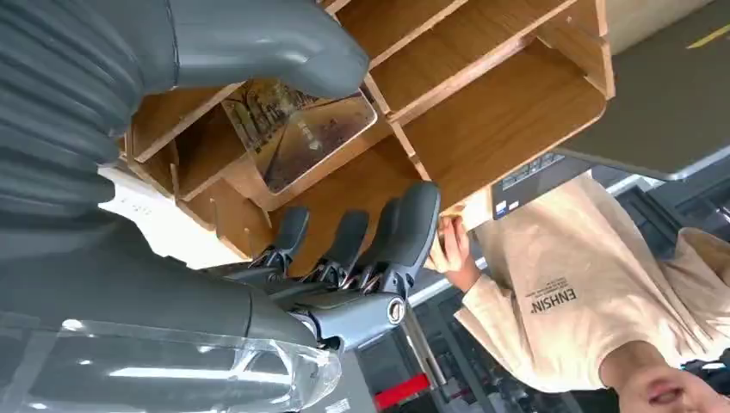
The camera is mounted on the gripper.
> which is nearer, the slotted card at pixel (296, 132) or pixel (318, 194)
slotted card at pixel (296, 132)
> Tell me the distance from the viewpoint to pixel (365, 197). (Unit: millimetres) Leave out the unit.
213
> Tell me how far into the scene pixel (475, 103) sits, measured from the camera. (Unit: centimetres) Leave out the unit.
20.8
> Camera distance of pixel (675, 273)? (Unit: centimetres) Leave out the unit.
68.1
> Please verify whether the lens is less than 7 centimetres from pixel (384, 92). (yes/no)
No.
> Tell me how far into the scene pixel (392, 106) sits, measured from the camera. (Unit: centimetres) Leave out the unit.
16.6
